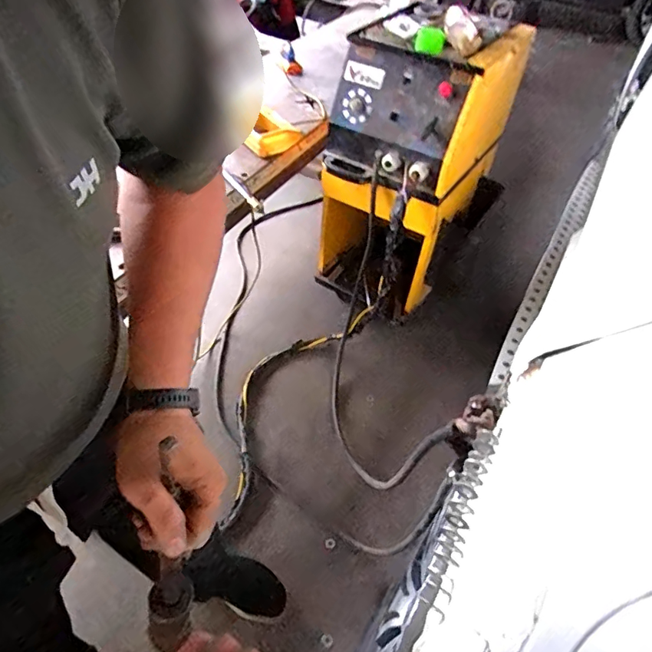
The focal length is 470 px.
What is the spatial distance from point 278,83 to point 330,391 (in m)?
1.22

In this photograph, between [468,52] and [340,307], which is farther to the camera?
[340,307]

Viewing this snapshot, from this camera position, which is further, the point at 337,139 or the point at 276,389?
the point at 276,389

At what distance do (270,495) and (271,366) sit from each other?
450mm

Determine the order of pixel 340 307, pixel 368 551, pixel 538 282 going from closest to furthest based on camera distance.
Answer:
pixel 368 551, pixel 538 282, pixel 340 307

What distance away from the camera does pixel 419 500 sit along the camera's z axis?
1.26 m

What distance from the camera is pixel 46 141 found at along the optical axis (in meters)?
0.21

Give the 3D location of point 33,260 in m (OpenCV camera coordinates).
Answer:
(-0.146, -0.033, 0.236)

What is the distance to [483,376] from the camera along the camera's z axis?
1504 mm

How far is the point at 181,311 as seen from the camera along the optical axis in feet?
1.30

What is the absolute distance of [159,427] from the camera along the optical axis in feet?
1.23

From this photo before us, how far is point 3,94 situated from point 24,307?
4.12 inches

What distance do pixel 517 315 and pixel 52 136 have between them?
4.608ft

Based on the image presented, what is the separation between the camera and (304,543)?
123.6 cm

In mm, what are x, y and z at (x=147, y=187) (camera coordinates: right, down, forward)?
(-148, -115, 392)

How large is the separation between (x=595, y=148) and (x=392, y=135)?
5.297 feet

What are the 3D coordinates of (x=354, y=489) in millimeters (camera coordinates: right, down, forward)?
(81, 463, 1334)

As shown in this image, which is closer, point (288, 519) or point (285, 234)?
point (288, 519)

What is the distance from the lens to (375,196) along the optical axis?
1.37 m

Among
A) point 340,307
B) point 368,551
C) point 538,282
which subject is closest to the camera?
point 368,551

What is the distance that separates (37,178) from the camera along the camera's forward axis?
8.54 inches

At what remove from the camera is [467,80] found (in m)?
1.15

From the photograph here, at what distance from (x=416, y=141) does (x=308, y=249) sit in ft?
2.14
